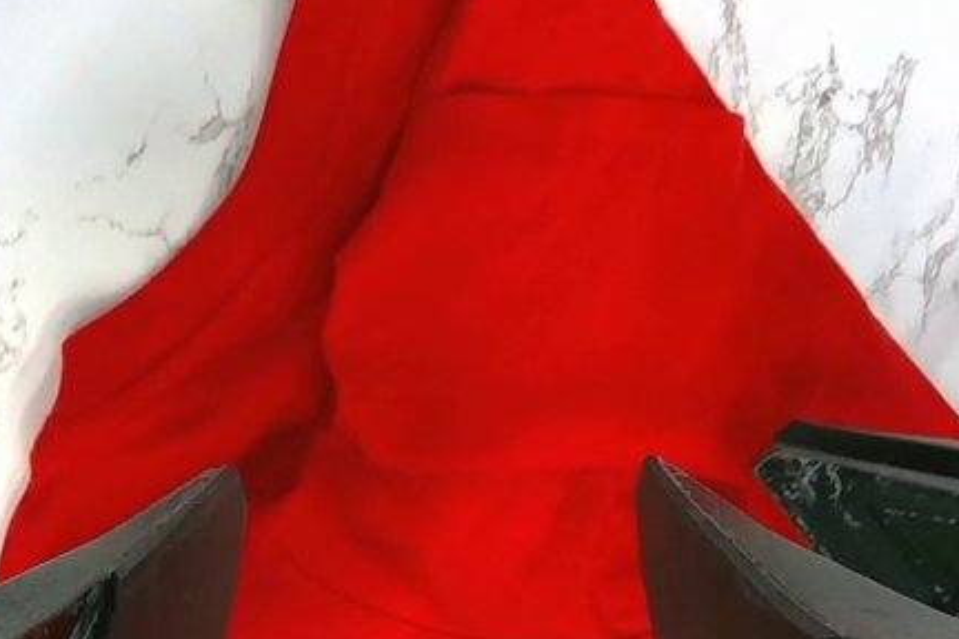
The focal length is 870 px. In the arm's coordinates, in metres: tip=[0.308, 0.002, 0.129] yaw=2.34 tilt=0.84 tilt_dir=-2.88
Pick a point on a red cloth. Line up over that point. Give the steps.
Red cloth: pixel (505, 267)
Spot straight below the gripper: (253, 385)
Error right in the picture ≈ 0.074 m
Error up in the picture ≈ 0.032 m
Picture right, in the arm's axes = (cos(yaw), sin(yaw)) = (cos(2.34), sin(2.34)) = (-0.696, 0.718)
Picture up, in the arm's axes = (-sin(yaw), cos(yaw)) = (-0.718, -0.696)
Move = error right × picture right + error up × picture up = 0.074 × (-0.696, 0.718) + 0.032 × (-0.718, -0.696) = (-0.074, 0.031) m
Goal = tip + move = (0.308, 0.002) + (-0.074, 0.031) = (0.234, 0.033) m
Length of the move = √((-0.074)² + 0.031²) = 0.080 m
Lined up before the move (within 0.02 m)? 0.080 ≥ 0.02, so no
